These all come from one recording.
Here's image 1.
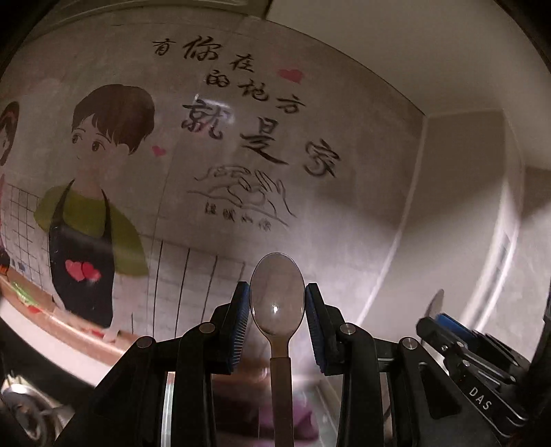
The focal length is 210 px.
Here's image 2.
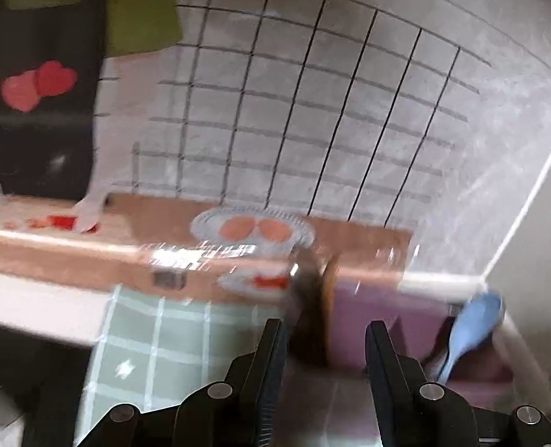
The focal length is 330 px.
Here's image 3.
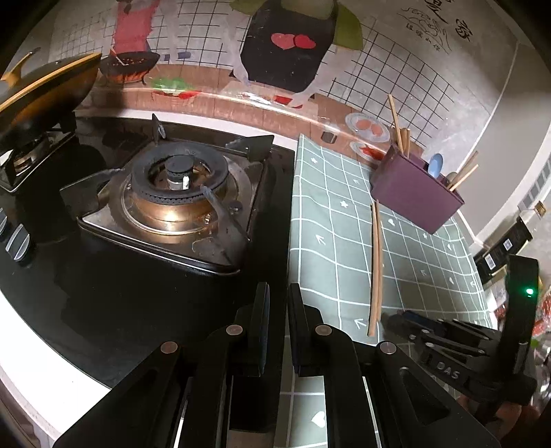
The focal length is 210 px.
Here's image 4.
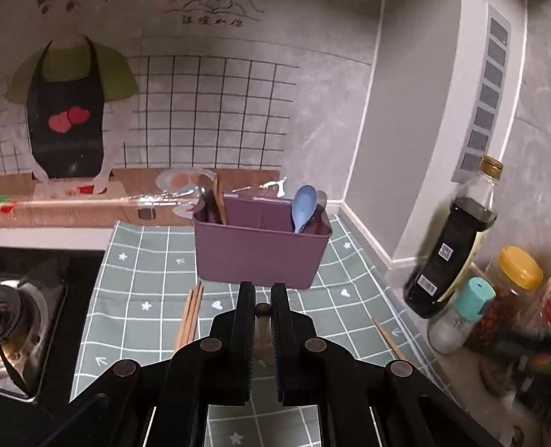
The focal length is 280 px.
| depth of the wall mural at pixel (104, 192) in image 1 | 22 cm |
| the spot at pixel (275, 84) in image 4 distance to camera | 42 cm |
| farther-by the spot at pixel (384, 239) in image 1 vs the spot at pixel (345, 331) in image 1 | 28 cm |
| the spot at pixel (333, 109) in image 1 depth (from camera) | 28 cm |
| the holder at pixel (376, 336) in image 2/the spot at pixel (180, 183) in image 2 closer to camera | the holder at pixel (376, 336) in image 2 |
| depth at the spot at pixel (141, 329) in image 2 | 29 cm |
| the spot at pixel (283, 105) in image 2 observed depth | 25 cm |
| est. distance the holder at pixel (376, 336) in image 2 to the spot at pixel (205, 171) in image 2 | 21 cm |
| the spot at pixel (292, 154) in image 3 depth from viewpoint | 37 cm |
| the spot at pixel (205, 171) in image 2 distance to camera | 27 cm |
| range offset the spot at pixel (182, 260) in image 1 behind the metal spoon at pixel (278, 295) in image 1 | 16 cm |
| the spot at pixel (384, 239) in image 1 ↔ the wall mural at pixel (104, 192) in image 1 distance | 47 cm |
